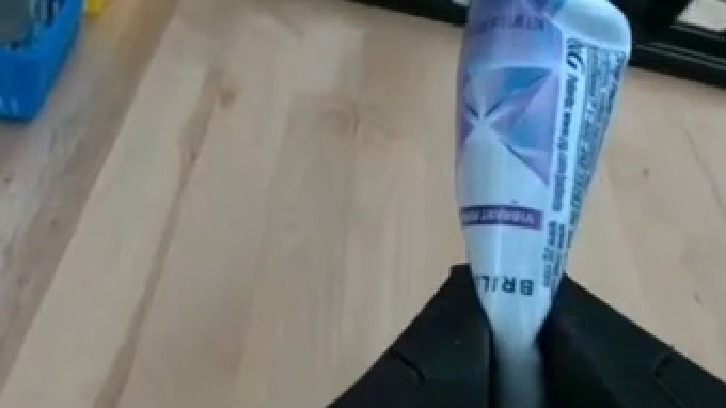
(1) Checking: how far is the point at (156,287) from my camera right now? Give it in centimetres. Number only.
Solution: 35.5
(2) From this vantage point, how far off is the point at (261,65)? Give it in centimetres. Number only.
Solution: 49.0
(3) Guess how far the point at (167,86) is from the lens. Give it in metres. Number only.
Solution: 0.454
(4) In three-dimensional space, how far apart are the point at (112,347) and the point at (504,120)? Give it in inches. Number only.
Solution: 11.2
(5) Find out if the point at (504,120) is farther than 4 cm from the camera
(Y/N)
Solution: Y.
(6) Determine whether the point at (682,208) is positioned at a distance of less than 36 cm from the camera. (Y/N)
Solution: N.
